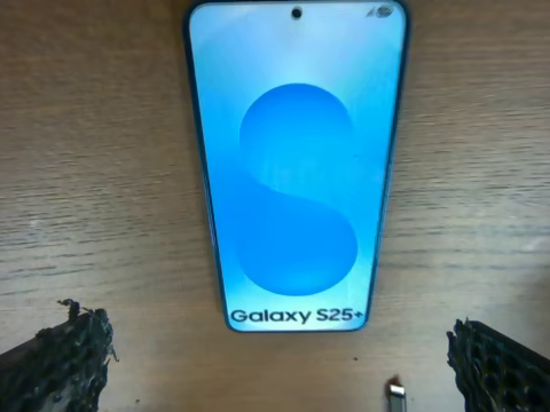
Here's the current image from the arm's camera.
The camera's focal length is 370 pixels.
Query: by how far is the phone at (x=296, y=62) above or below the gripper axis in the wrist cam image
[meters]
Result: 0.061 m up
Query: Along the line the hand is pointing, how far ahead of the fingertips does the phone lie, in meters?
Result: 0.067 m
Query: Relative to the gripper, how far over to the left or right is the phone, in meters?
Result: 0.004 m right
